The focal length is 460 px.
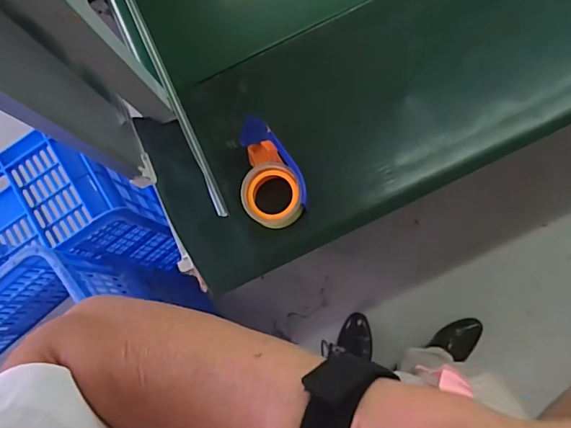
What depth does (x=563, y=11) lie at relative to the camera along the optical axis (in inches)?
29.35

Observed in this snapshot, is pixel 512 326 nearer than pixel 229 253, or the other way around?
pixel 229 253

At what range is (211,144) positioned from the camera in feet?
2.402

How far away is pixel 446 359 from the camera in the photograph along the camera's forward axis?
1.142m

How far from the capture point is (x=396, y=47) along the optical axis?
0.751 m

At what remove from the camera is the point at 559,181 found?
132.5 cm

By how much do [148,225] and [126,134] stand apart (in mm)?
388

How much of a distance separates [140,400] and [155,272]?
101.3cm

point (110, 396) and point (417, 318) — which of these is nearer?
point (110, 396)

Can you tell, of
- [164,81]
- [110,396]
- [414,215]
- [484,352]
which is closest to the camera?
[110,396]

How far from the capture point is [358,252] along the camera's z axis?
4.725ft

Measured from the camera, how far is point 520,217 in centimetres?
133.4

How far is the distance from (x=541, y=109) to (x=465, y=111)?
4.12 inches

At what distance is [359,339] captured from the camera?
1302 mm

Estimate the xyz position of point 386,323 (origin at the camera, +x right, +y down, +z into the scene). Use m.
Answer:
(0.281, 0.305, 1.295)

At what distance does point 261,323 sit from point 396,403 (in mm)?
1212

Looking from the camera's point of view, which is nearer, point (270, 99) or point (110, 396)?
point (110, 396)

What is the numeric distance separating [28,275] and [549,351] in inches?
50.64

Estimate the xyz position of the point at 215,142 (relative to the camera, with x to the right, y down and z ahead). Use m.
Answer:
(-0.111, -0.114, 0.735)

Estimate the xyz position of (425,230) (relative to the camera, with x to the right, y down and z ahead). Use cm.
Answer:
(41.8, 4.8, 138.5)

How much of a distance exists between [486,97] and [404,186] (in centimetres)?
18.7

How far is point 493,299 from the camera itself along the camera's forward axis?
1.298 meters

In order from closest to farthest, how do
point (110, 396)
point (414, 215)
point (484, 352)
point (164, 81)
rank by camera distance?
point (110, 396) < point (164, 81) < point (484, 352) < point (414, 215)
